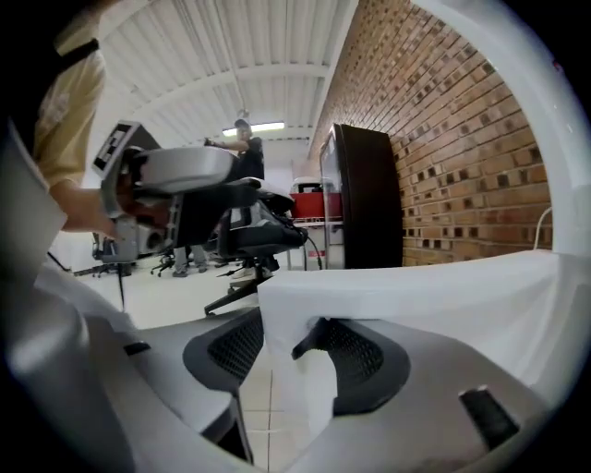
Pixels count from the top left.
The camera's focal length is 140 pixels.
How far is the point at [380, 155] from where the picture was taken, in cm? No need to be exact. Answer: approximately 71 centimetres
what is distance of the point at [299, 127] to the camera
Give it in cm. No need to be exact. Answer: approximately 274 centimetres
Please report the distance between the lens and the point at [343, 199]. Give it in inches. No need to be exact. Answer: approximately 27 inches
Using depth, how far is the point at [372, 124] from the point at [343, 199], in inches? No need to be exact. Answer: approximately 32 inches
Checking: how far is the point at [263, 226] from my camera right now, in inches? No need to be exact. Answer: approximately 21 inches
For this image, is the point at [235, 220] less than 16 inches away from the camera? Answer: no
